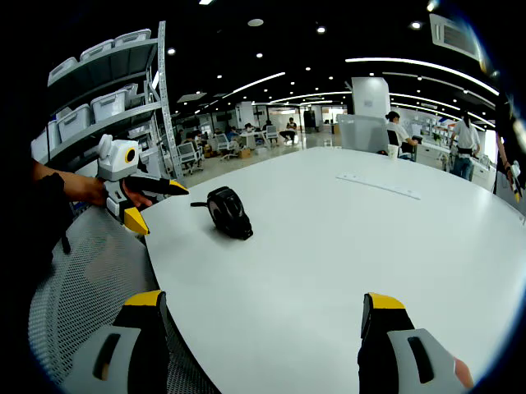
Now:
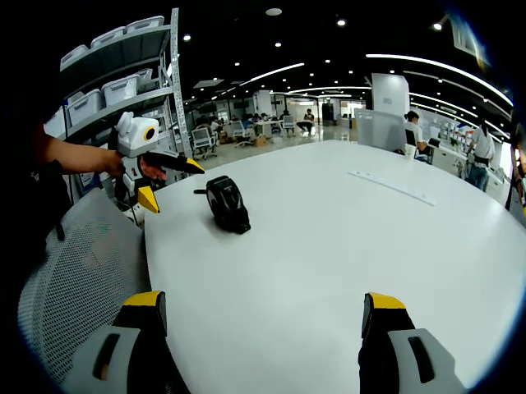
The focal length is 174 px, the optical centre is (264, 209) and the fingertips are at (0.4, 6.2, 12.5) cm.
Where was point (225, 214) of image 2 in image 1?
[229, 223]
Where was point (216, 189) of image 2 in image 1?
[219, 199]
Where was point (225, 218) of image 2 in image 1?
[229, 227]
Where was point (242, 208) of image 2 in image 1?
[244, 215]
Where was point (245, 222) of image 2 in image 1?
[248, 228]
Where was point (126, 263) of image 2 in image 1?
[133, 275]
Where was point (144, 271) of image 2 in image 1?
[153, 283]
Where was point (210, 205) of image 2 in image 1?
[212, 215]
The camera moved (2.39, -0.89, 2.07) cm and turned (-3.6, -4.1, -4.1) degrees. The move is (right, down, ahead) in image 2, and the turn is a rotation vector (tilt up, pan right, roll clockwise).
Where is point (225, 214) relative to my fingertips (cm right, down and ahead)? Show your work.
In image 1: (229, 223)
Lens distortion: small
Without the rotation = (229, 223) rotated by (3.6, 4.1, 4.1) degrees = (241, 210)
Disparity in x = 241 - 225 = 16 px
Pixels from centre = 241 - 264 = -23 px
Depth = (focal length * move right - pixels from centre * move ahead) / disparity = (174 * 2.39 - (-23) * 2.07) / 16 = (415.86 - (-47.61)) / 16 = 463.47 / 16 = 29.0 cm
Right of the camera ≈ -6.7 cm
Down from the camera ≈ 0.9 cm
Offset = (right, down, depth) - fingertips = (-6.7, 0.9, 29.0) - (0.4, 6.2, 12.5) = (-7.1, -5.3, 16.5) cm
Between the fingers? no
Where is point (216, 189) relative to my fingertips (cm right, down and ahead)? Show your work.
In image 1: (219, 199)
Lens distortion: small
Without the rotation = (219, 199) rotated by (3.6, 4.1, 4.1) degrees = (233, 185)
Disparity in x = 233 - 216 = 17 px
Pixels from centre = 233 - 264 = -31 px
Depth = (focal length * move right - pixels from centre * move ahead) / disparity = (174 * 2.39 - (-31) * 2.07) / 17 = (415.86 - (-64.17)) / 17 = 480.03 / 17 = 28.2 cm
Right of the camera ≈ -8.1 cm
Down from the camera ≈ -3.3 cm
Offset = (right, down, depth) - fingertips = (-8.1, -3.3, 28.2) - (0.4, 6.2, 12.5) = (-8.5, -9.5, 15.7) cm
Between the fingers? no
